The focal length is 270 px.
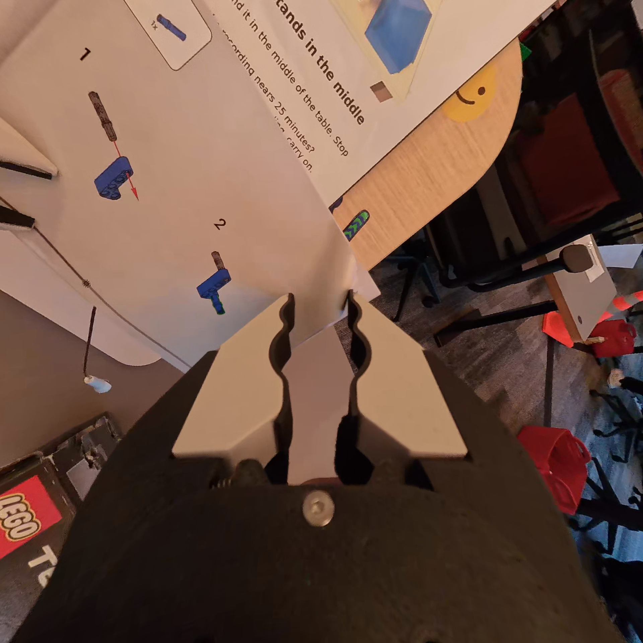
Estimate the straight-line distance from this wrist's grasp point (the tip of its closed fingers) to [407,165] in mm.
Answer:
77

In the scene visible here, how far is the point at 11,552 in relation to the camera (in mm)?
97

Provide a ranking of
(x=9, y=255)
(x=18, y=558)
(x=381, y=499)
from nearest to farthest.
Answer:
(x=381, y=499) < (x=18, y=558) < (x=9, y=255)

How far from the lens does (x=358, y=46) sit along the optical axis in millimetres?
115

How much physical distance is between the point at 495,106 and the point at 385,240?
7.5cm

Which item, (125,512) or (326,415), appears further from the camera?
(326,415)

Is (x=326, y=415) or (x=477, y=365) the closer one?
(x=326, y=415)

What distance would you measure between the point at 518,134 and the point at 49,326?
1.152 m

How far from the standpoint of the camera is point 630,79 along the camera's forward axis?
0.572 metres

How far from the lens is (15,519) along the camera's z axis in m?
0.100

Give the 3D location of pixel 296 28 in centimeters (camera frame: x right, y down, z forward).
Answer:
(-1.0, -12.4, 11.4)

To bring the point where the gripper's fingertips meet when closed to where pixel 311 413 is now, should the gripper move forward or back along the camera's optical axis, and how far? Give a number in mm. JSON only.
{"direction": "forward", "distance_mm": 222}

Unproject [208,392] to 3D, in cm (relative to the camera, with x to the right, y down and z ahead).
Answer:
(-3.2, 2.0, 7.7)

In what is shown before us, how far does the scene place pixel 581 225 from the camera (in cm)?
70.8

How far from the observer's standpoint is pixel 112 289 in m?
0.136

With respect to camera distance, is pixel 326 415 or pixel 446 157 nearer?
pixel 446 157

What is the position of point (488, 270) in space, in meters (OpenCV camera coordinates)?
(0.594, -0.182, 0.957)

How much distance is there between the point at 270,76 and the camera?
0.392 ft

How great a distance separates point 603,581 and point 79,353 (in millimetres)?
3478

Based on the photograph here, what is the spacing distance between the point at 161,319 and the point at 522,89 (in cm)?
108.7

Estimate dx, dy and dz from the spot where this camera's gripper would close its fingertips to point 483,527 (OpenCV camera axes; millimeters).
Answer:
(28, 51, -105)

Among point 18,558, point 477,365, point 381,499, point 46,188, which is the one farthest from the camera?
point 477,365

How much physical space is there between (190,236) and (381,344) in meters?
0.102

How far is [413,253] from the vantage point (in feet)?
4.744

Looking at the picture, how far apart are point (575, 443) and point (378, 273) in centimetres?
167.9

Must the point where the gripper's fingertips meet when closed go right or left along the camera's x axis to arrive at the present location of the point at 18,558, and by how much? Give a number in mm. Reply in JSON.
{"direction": "left", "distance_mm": 110}

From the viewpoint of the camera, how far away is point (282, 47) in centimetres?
11.6
